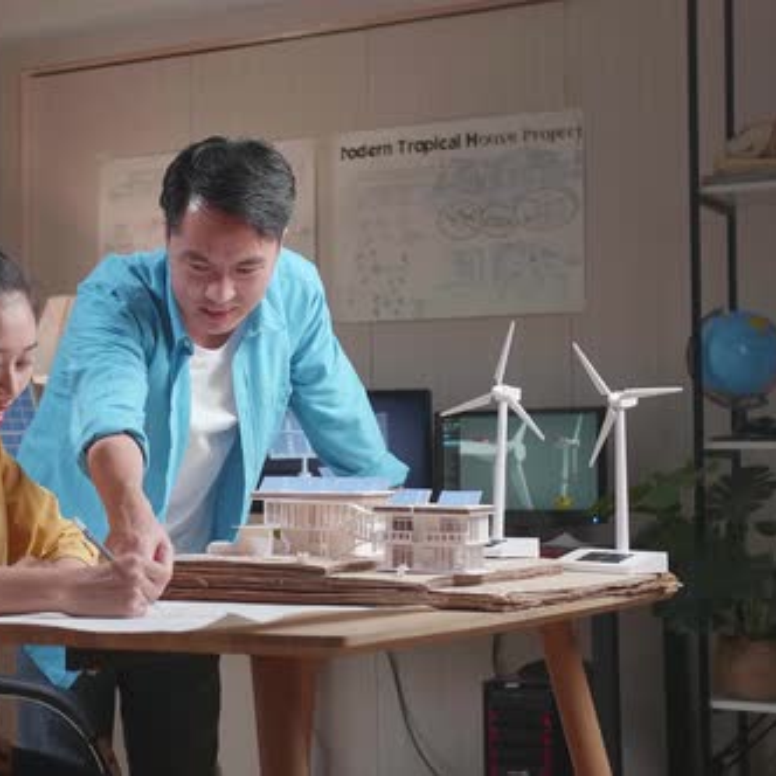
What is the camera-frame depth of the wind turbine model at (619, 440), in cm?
199.8
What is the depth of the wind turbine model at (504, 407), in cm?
206.2
